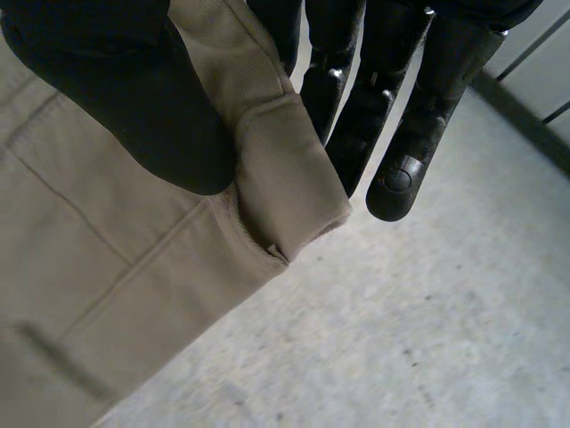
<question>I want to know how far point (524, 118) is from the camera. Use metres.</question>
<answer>1.86</answer>
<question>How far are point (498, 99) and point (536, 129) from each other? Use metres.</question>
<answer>0.25</answer>
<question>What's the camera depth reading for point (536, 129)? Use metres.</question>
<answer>1.83</answer>
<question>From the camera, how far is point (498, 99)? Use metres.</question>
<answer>1.85</answer>
